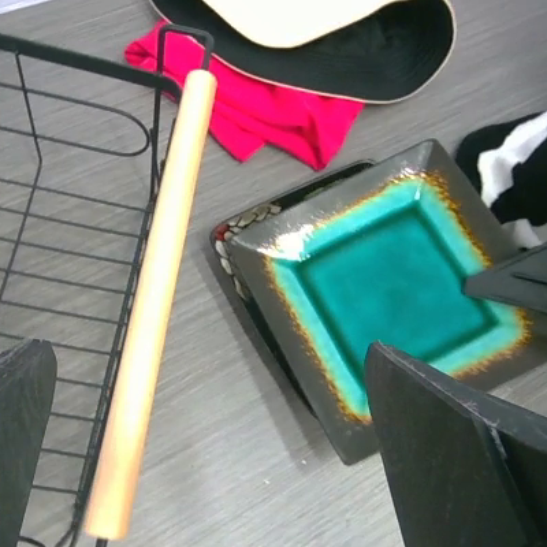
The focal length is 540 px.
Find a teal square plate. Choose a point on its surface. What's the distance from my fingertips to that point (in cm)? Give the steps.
Where the fingertips would meet: at (209, 353), depth ≈ 14.9 cm
Teal square plate: at (352, 267), depth ≈ 44.0 cm
Ahead = object depth - fingertip depth = 44.0 - 14.9 = 29.1 cm
Right of the fingertips ≈ 11.0 cm
Down from the fingertips ≈ -3.5 cm
Total distance = √(ahead² + right² + down²) = √(29.1² + 11.0² + (-3.5)²) = 31.3 cm
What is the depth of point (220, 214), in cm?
50.1
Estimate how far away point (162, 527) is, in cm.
40.1
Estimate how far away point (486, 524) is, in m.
0.084
